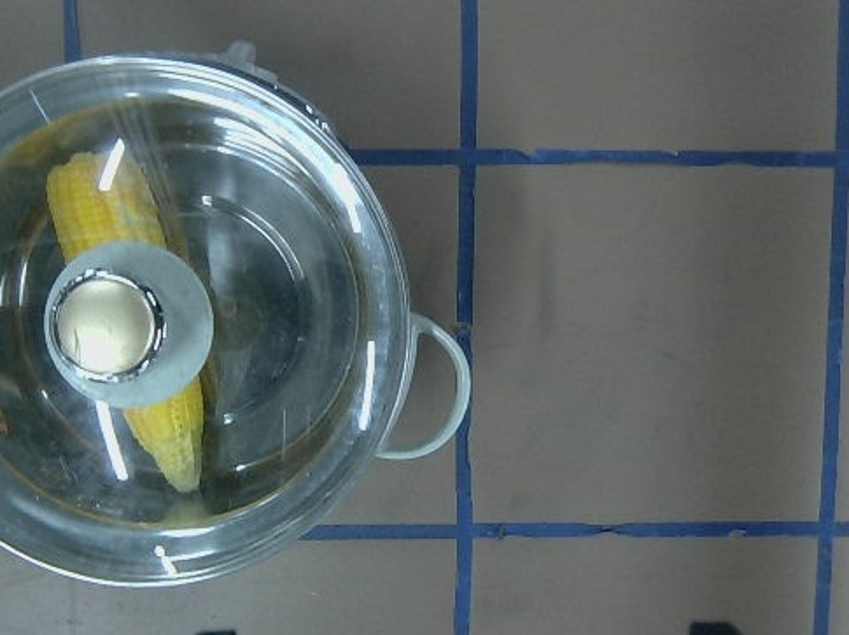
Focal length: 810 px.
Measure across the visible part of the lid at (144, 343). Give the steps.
Physical size ≈ 24.1 cm
Opposite edges: (144, 58), (144, 583)
Size in pixels = 583 - 58 = 525 px
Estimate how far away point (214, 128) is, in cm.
40.8
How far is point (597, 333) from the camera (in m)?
0.516
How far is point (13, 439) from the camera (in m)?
0.402
